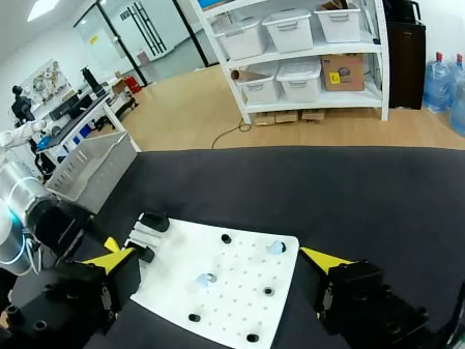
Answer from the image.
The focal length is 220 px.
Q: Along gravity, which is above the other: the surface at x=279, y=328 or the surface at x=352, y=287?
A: surface at x=352, y=287
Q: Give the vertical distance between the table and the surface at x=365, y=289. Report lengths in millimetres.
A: 189
